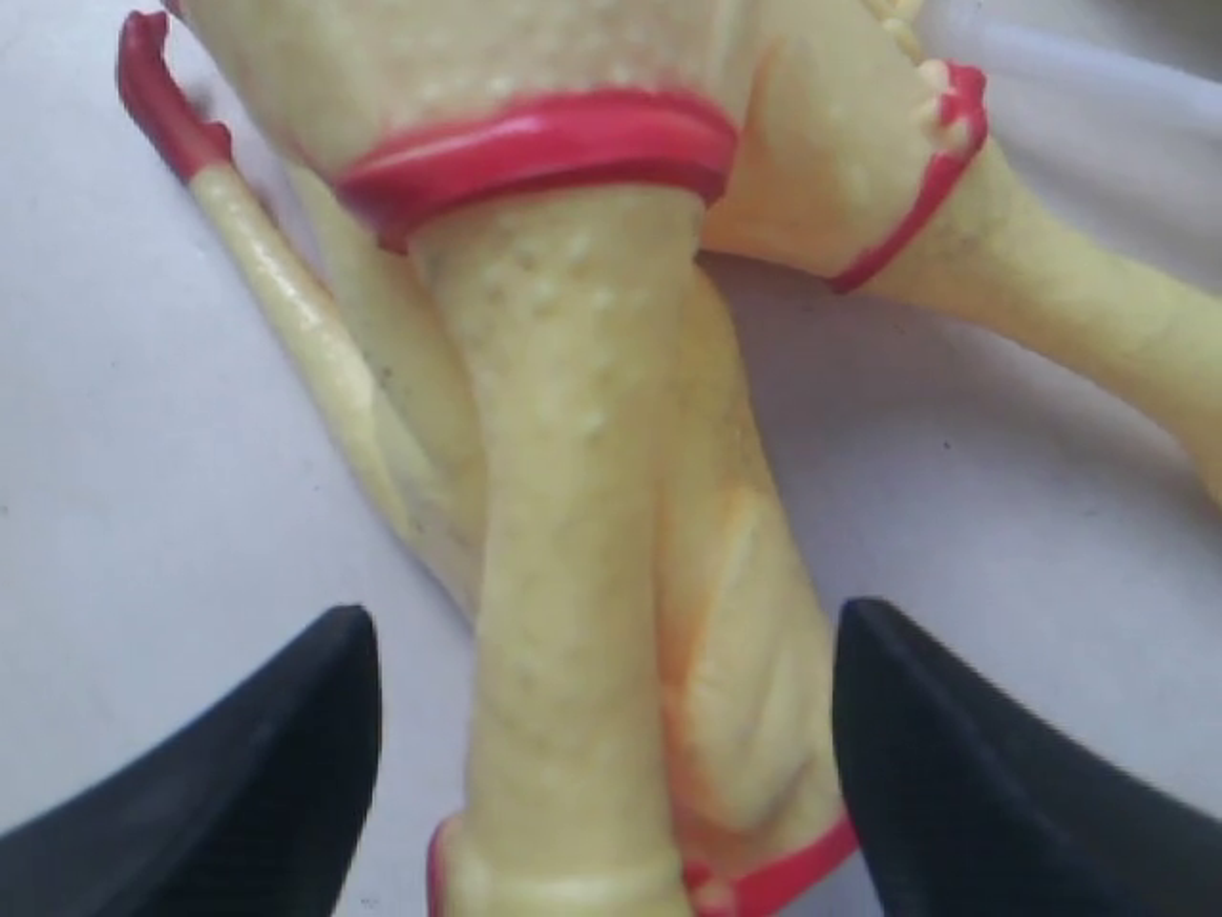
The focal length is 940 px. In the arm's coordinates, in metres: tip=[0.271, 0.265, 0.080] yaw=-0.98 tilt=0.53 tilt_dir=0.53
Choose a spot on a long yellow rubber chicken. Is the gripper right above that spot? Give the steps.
Long yellow rubber chicken: pixel (516, 348)
Going straight down, the gripper lands at: (604, 667)
Offset right in the image ≈ -0.012 m
Offset up in the image ≈ 0.038 m
Image right, in the arm's axes = (cos(yaw), sin(yaw)) = (cos(-0.98), sin(-0.98)) = (0.557, -0.830)
Image up, in the arm's axes = (-sin(yaw), cos(yaw)) = (0.830, 0.557)
Move = offset right × image right + offset up × image up = -0.012 × (0.557, -0.830) + 0.038 × (0.830, 0.557) = (0.025, 0.031) m
New position = tip + move = (0.271, 0.265) + (0.025, 0.031) = (0.296, 0.296) m
Distance to move = √(0.025² + 0.031²) = 0.040 m
Lined up (within 0.02 m)? 0.040 ≥ 0.02, so no
